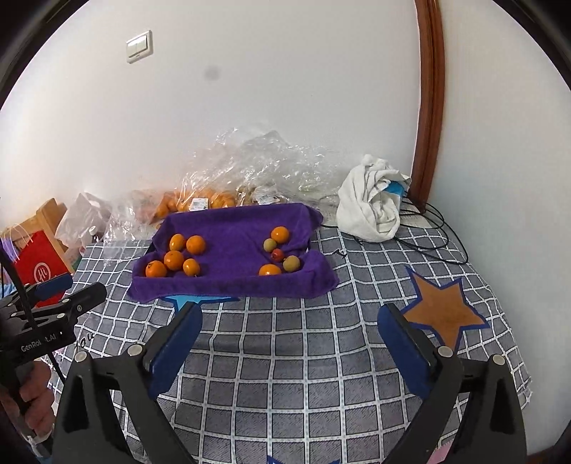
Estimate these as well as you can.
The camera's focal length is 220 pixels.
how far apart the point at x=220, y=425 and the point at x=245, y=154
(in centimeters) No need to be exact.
The distance is about 58 cm.

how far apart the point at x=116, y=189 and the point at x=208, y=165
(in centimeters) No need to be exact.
The distance is about 40 cm.

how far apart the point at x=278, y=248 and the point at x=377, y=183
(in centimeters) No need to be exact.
The distance is about 25 cm.

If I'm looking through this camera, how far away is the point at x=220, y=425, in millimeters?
I'd say 184 mm.

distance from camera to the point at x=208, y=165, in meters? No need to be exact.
The camera is 0.54 m from the point at x=208, y=165.

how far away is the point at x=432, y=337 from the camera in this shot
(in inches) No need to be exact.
Roughly 10 in from the viewpoint.

